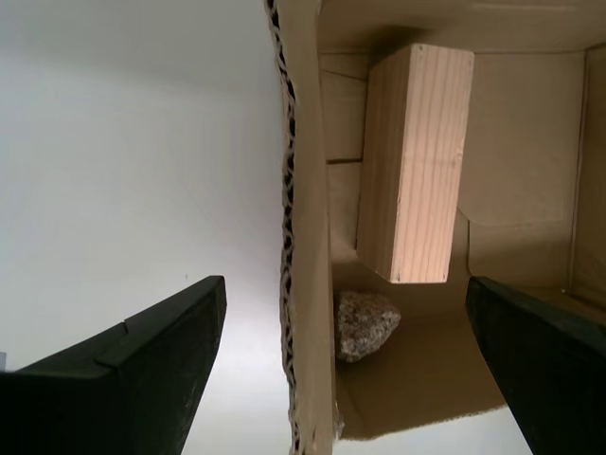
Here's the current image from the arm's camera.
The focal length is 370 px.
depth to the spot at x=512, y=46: 25.3 cm
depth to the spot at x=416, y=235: 20.2 cm
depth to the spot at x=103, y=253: 23.8 cm
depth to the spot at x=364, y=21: 19.0 cm
